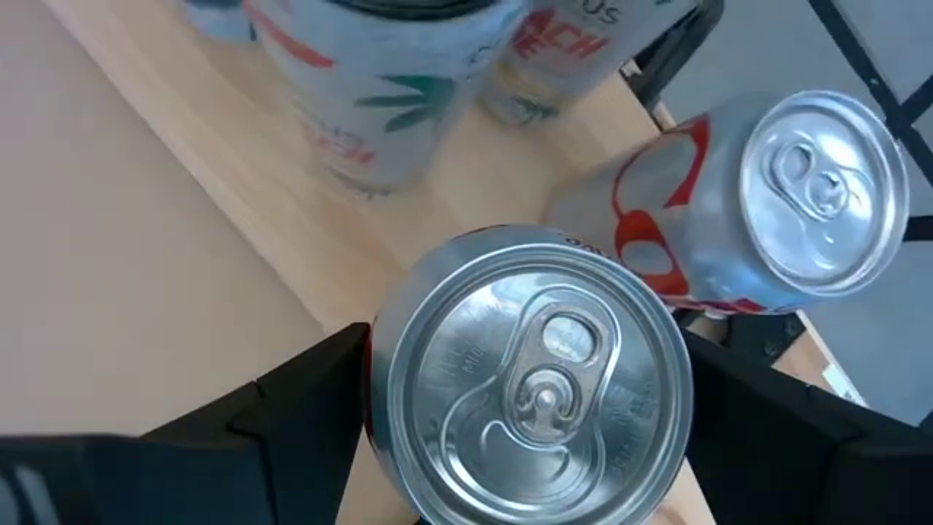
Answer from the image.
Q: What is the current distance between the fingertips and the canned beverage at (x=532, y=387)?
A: 2.6 cm.
